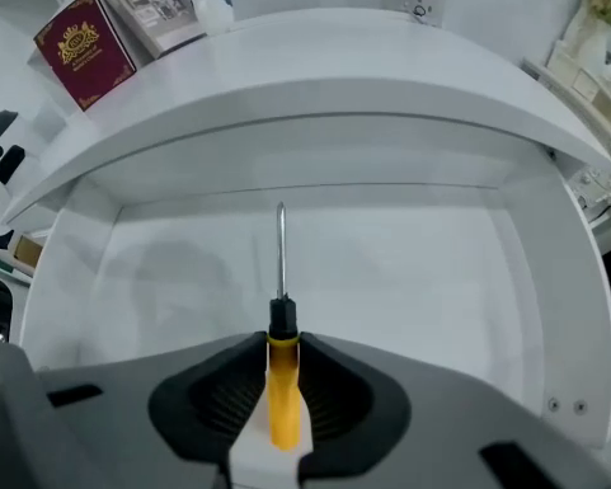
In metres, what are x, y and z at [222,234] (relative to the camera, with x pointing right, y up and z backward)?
(-0.085, 0.010, -0.187)

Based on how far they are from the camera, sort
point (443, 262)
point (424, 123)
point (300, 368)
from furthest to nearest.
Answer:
point (443, 262), point (424, 123), point (300, 368)

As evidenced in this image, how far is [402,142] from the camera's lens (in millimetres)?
153

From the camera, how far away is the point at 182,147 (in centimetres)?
15.0

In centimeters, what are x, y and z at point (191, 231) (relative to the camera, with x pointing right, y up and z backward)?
(-12.7, 1.4, -19.1)

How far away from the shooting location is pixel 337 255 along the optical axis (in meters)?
0.171

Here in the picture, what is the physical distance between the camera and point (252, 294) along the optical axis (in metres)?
0.164

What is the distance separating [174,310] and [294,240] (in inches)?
5.51

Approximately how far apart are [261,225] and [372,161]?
4.94 inches

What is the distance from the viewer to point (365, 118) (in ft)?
0.447

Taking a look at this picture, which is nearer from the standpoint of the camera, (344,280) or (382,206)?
(344,280)

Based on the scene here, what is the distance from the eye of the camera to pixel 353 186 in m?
0.197

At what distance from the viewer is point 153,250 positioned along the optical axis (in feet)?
0.609

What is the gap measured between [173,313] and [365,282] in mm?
186

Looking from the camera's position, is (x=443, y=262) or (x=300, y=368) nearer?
(x=300, y=368)

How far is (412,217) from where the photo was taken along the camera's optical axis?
18.0 cm

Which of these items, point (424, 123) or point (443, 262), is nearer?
point (424, 123)

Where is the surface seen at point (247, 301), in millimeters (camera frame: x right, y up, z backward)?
(-51, -52, -162)

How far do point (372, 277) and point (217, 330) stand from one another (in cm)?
14.5

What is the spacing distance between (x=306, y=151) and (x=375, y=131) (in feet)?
0.205

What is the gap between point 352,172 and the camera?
0.601 feet

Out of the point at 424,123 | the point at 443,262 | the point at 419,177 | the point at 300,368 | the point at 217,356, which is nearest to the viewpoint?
the point at 217,356

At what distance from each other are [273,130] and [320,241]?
0.107 m
